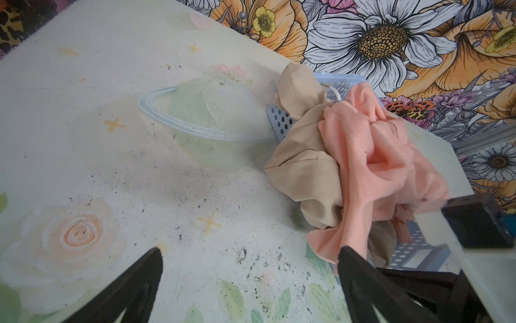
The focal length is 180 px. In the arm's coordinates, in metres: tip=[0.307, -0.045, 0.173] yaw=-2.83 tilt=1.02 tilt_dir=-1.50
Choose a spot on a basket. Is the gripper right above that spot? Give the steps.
Basket: pixel (281, 123)
Going straight down, the gripper lands at: (203, 263)
Offset right in the picture ~ 0.115 m
Offset up in the picture ~ 0.213 m
Picture right, in the arm's axes = (cos(yaw), sin(yaw)) = (cos(-2.83), sin(-2.83)) = (-0.952, -0.307)
Picture up, in the arm's axes = (-sin(yaw), cos(yaw)) = (0.307, -0.952)
Move = offset right * picture right + offset up * picture up = 0.115 * (-0.952, -0.307) + 0.213 * (0.307, -0.952) = (-0.044, -0.238) m
Goal = tip + move = (0.307, -0.045) + (-0.044, -0.238) = (0.263, -0.283) m
Length of the move = sqrt((-0.044)**2 + (-0.238)**2) = 0.242 m
Lined up (within 0.02 m)? 0.242 >= 0.02, so no
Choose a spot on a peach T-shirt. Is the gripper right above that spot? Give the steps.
Peach T-shirt: pixel (377, 156)
Going straight down, the gripper lands at: (203, 263)
Offset right in the picture ~ 0.191 m
Offset up in the picture ~ 0.112 m
Picture right, in the arm's axes = (cos(yaw), sin(yaw)) = (cos(-2.83), sin(-2.83)) = (-0.952, -0.307)
Picture up, in the arm's axes = (-sin(yaw), cos(yaw)) = (0.307, -0.952)
Move = offset right * picture right + offset up * picture up = 0.191 * (-0.952, -0.307) + 0.112 * (0.307, -0.952) = (-0.147, -0.165) m
Goal = tip + move = (0.307, -0.045) + (-0.147, -0.165) = (0.160, -0.210) m
Length of the move = sqrt((-0.147)**2 + (-0.165)**2) = 0.221 m
Lined up (within 0.02 m)? 0.221 >= 0.02, so no
